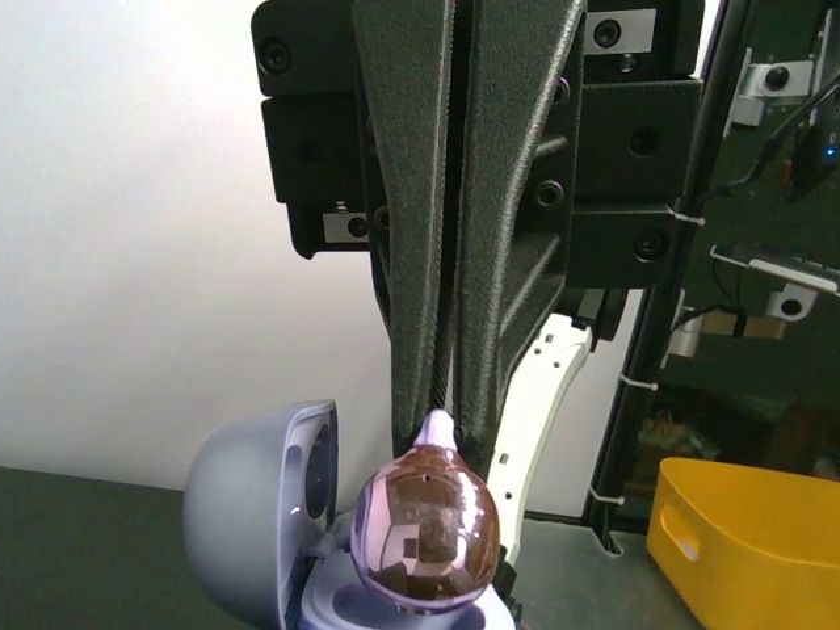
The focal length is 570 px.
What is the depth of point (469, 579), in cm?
6.6
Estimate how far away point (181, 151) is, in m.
0.61
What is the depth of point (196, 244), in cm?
63.7
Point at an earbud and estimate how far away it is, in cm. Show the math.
Pixel: (425, 530)
Opposite edges: (354, 555), (488, 488)
Size in the image = √((488 - 354)² + (555 - 488)²) = 150 px
True size ≈ 1.9 cm
Depth = focal length · true size / size in the image = 570 · 1.9 / 150 = 7.2 cm
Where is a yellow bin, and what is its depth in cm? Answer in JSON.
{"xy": [780, 538], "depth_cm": 72.4}
